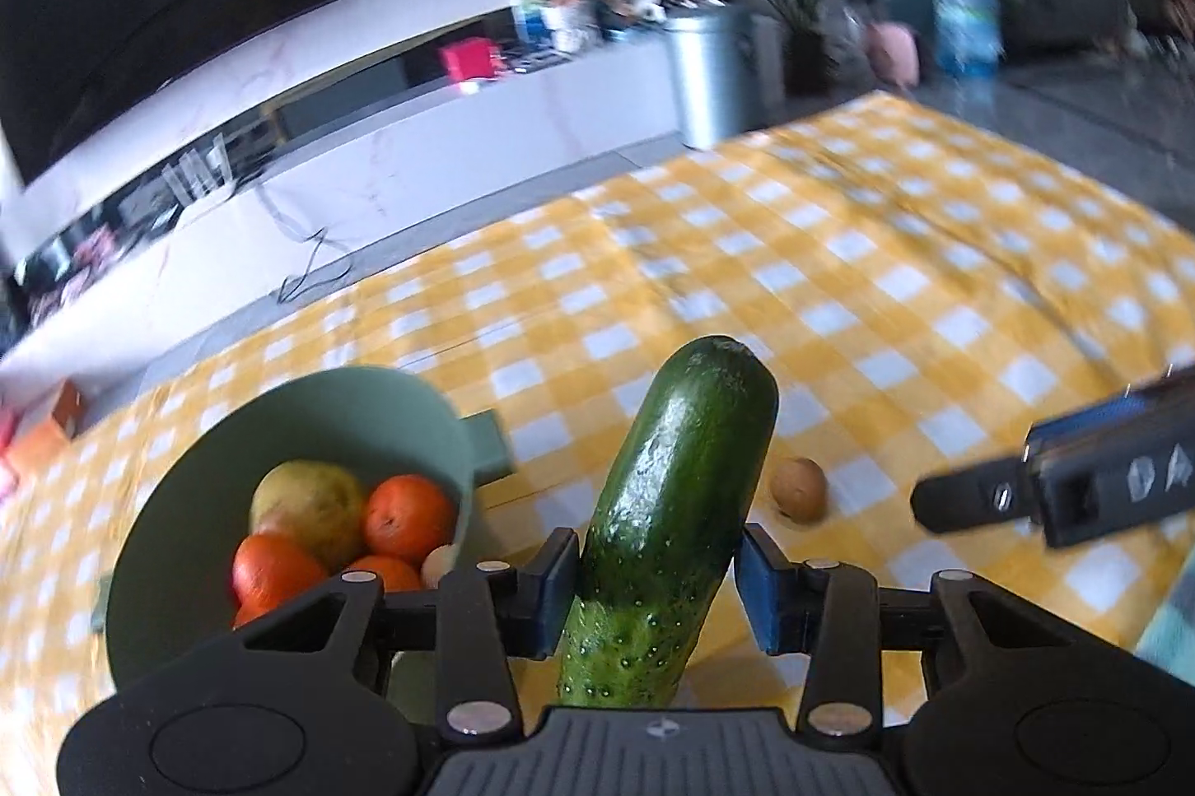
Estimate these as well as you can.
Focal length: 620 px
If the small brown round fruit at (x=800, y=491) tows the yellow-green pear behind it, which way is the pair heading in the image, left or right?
Right.
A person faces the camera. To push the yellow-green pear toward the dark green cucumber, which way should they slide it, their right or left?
Left.
